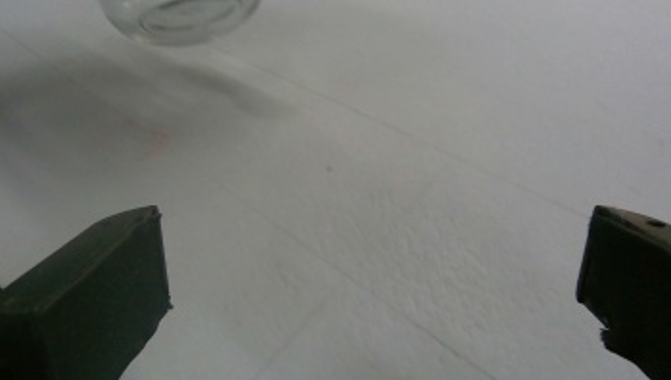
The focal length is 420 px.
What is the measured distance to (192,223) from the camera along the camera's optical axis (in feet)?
0.713

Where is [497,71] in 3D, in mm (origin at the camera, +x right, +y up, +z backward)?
(107, 78, -277)

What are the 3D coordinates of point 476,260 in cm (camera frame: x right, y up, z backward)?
(6.4, -3.2, -19.0)

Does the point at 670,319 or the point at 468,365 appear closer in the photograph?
the point at 670,319

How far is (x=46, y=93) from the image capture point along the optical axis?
0.308 metres

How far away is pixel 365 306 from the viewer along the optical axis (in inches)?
7.11

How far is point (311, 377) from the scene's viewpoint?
0.163 metres

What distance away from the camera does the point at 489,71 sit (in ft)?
0.911

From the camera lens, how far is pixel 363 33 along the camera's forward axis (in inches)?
12.68

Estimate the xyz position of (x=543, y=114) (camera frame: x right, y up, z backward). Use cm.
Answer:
(12.3, 4.5, -24.8)

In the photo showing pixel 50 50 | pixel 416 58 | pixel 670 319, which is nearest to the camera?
pixel 670 319

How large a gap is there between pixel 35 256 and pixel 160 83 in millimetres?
147

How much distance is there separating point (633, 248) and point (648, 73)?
0.249 m

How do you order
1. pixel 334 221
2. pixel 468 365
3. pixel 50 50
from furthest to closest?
pixel 50 50, pixel 334 221, pixel 468 365

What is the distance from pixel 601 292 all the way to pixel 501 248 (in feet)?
0.364

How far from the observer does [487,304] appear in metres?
0.177

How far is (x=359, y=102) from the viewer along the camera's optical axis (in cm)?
26.9

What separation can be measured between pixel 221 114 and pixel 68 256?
21.6 centimetres

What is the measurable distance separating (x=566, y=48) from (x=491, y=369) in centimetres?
23.1

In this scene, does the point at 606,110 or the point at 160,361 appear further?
the point at 606,110

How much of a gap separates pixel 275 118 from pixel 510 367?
189mm

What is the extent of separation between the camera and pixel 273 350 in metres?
0.171

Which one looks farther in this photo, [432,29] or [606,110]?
[432,29]
